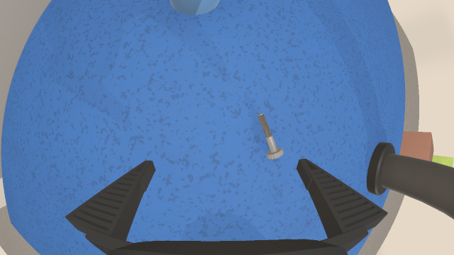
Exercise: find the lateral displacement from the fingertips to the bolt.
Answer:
4.0 centimetres to the right
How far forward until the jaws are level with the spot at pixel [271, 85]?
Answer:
6.1 centimetres
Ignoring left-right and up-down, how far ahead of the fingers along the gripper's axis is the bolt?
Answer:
2.7 centimetres
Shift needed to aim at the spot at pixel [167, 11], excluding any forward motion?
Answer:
5.5 centimetres to the left, 11.2 centimetres up
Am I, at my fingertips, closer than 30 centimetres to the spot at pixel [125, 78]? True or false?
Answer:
true
